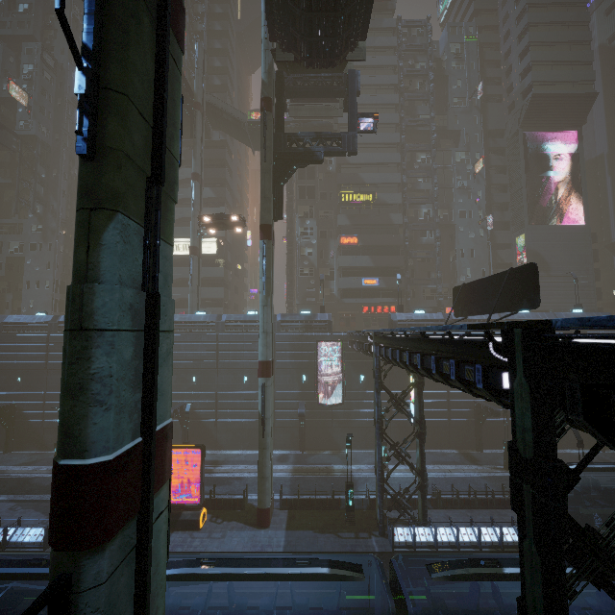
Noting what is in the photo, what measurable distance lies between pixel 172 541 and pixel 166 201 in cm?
2014

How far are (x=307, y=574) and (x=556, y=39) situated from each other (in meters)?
67.6

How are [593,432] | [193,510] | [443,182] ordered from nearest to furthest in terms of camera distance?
[593,432] → [193,510] → [443,182]

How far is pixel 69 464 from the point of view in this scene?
13.5ft

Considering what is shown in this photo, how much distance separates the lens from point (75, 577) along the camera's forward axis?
4012 mm

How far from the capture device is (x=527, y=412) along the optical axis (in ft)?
18.9

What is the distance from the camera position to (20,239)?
48156 millimetres

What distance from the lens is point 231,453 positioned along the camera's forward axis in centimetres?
3091

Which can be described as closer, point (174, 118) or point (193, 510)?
point (174, 118)

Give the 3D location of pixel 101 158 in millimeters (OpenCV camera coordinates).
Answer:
(-3053, -2213, 4555)

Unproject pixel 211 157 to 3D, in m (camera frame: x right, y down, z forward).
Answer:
(-14.40, -22.65, 46.31)

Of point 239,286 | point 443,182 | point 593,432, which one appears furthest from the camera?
point 239,286

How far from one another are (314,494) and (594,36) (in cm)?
10062

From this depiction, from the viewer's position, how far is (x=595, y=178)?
210ft

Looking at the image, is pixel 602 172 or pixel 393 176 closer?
pixel 393 176

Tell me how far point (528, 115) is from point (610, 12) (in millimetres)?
44311

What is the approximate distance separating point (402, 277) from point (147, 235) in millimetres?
40476

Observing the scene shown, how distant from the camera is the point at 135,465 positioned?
15.9 feet

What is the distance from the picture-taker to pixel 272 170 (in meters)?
22.2

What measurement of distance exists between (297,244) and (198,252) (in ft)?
45.4

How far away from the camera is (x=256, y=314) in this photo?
33625 mm

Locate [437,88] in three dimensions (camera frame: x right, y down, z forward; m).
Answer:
(21.58, -36.24, 50.97)

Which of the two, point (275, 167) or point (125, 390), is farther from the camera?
point (275, 167)
